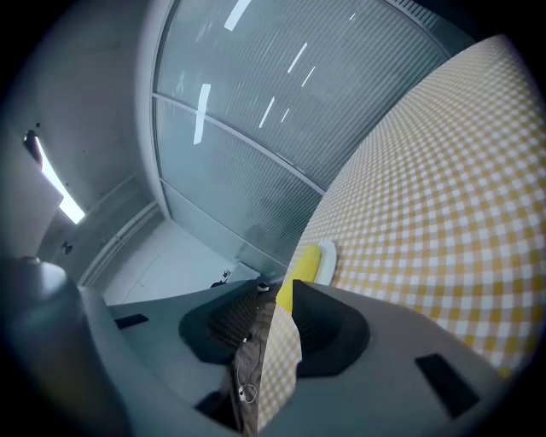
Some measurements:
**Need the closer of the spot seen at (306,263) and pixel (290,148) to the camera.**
The spot seen at (306,263)

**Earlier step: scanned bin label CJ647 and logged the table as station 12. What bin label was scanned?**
Bin label CJ647

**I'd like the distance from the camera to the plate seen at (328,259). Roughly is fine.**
About 10 inches

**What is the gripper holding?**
The gripper isn't holding anything.

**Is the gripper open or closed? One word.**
Open

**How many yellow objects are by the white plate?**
There is one yellow object by the white plate.

